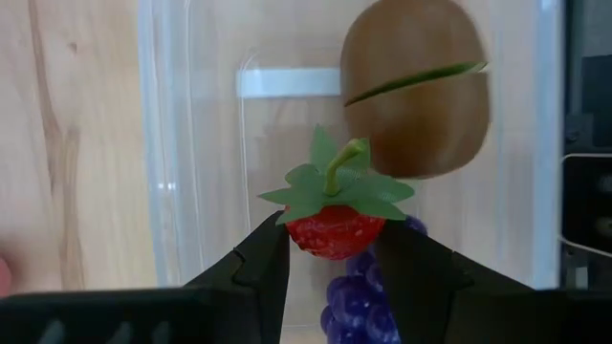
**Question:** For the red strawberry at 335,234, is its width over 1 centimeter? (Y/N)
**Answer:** Y

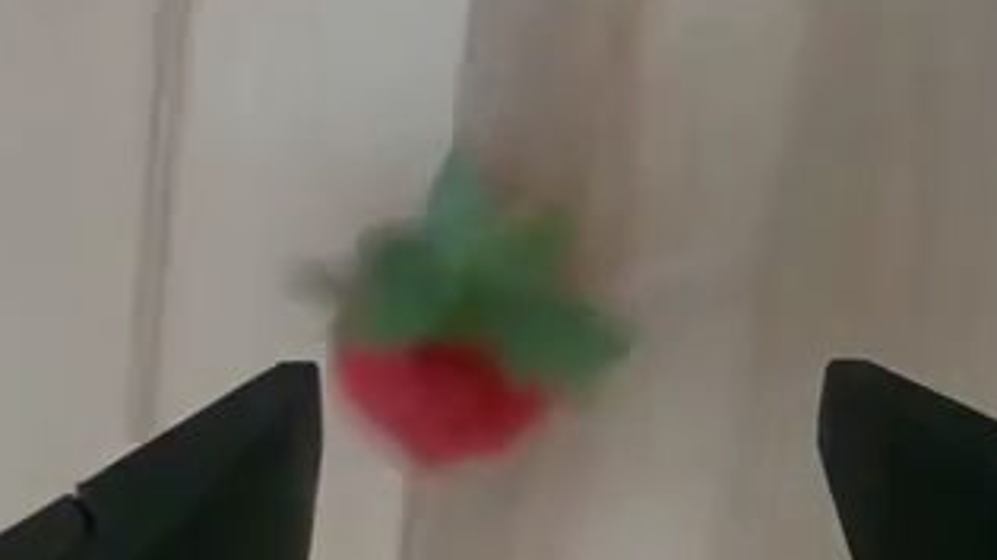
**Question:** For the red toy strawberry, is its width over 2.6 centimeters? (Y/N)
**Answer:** Y

